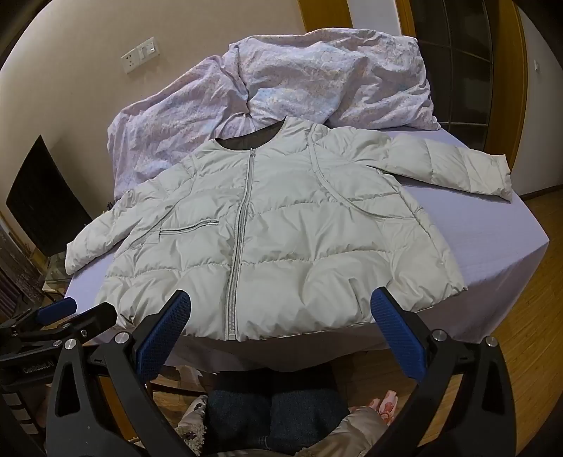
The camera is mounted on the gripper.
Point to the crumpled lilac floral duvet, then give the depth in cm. [282, 81], 53.2 centimeters
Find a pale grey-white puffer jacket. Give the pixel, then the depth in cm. [282, 232], 30.0 centimeters
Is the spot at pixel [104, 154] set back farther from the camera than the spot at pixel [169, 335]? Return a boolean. true
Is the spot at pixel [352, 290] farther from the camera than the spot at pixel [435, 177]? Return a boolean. false
